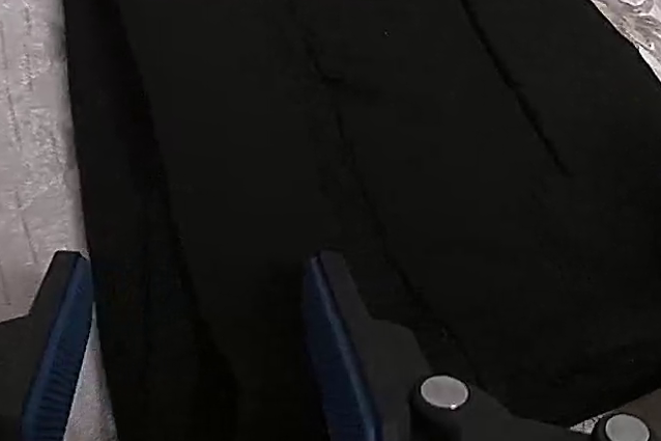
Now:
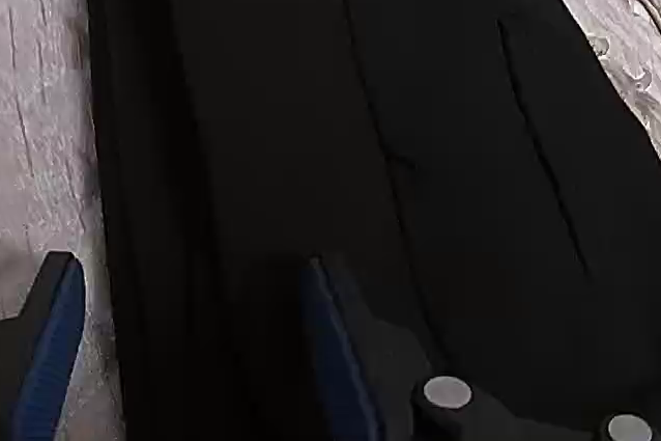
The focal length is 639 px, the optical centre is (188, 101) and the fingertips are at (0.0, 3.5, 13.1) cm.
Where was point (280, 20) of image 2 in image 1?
out of view
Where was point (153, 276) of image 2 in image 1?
[116, 210]
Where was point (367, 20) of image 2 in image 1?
out of view
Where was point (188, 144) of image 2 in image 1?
[139, 99]
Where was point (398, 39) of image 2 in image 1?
out of view
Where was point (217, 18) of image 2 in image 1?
out of view
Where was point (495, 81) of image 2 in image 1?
[447, 15]
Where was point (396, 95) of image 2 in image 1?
[336, 37]
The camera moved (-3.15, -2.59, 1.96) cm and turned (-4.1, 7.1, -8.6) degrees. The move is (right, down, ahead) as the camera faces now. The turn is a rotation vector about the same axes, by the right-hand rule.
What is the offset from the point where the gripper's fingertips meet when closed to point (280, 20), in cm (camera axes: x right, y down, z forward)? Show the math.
Match in image 1: out of view, so can't triangulate
Depth ≈ 16.4 cm
Right of the camera = (x - centre x) × depth / focal length = (280 - 188) × 16.4 / 639 = 2.4 cm
Down from the camera = (y - centre y) × depth / focal length = (20 - 101) × 16.4 / 639 = -2.1 cm
From the fingertips = (right, down, depth) - fingertips = (2.4, -2.1, 16.4) - (0.0, 3.5, 13.1) = (2.4, -5.6, 3.3) cm
Would closing now pinch that exact spot? no
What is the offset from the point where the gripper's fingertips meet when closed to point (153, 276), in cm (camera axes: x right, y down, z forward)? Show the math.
Match in image 1: (116, 210)
Lens distortion: small
Without the rotation = (116, 210) rotated by (4.1, -7.1, 8.6) degrees = (23, 147)
Disparity in x = 23 - 153 = -130 px
Pixels from centre = 23 - 188 = -165 px
Depth = (focal length × move right - pixels from centre × move ahead) / disparity = (639 × (-3.15) - (-165) × 1.96) / (-130) = (-2012.85 - (-323.4)) / (-130) = -1689.45 / (-130) = 13.0 cm
Right of the camera = (x - centre x) × depth / focal length = (153 - 188) × 13.0 / 639 = -0.7 cm
Down from the camera = (y - centre y) × depth / focal length = (276 - 101) × 13.0 / 639 = 3.6 cm
From the fingertips = (right, down, depth) - fingertips = (-0.7, 3.6, 13.0) - (0.0, 3.5, 13.1) = (-0.7, 0.1, -0.1) cm
Would closing now pinch that exact spot? yes
